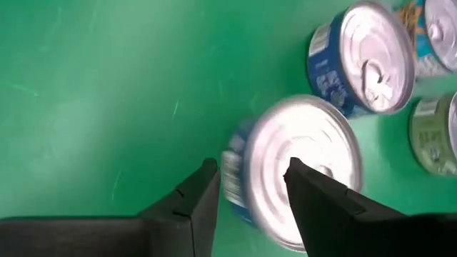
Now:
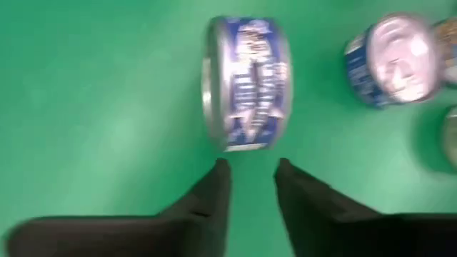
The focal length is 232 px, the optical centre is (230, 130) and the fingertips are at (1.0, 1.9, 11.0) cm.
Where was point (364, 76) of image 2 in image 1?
[335, 85]
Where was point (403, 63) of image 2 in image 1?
[374, 65]
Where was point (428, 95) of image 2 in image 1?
[401, 103]
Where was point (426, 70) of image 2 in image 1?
[399, 72]
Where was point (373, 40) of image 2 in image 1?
[341, 36]
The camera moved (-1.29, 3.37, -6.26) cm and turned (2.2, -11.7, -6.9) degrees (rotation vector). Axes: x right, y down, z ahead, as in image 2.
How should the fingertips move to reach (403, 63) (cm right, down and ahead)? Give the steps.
In image 1: (374, 65)
Lens distortion: small
Corrected for the turn = (374, 65) rotated by (-2.2, 11.7, 6.9) degrees = (456, 88)
Parallax in x = 456 - 403 = 53 px
Pixels from centre = 456 - 230 = 226 px
Depth = (focal length * move right - pixels from centre * move ahead) / parallax = (232 * (-1.29) - 226 * (-6.26)) / 53 = (-299.28 - (-1414.76)) / 53 = 1115.48 / 53 = 21.0 cm
Right of the camera ~ 15.9 cm
Down from the camera ~ -6.1 cm
From the fingertips = (right, down, depth) - fingertips = (15.9, -6.1, 21.0) - (1.0, 1.9, 11.0) = (14.9, -8.0, 10.0) cm
Between the fingers? no
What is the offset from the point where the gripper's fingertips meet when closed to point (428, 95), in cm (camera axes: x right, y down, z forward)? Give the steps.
In image 1: (401, 103)
Lens distortion: small
Corrected for the turn = (401, 103) rotated by (-2.2, 11.7, 6.9) degrees = (490, 136)
Parallax in x = 490 - 428 = 62 px
Pixels from centre = 490 - 230 = 260 px
Depth = (focal length * move right - pixels from centre * move ahead) / parallax = (232 * (-1.29) - 260 * (-6.26)) / 62 = (-299.28 - (-1627.6)) / 62 = 1328.32 / 62 = 21.4 cm
Right of the camera ~ 18.5 cm
Down from the camera ~ -3.4 cm
From the fingertips = (right, down, depth) - fingertips = (18.5, -3.4, 21.4) - (1.0, 1.9, 11.0) = (17.5, -5.3, 10.4) cm
Between the fingers? no
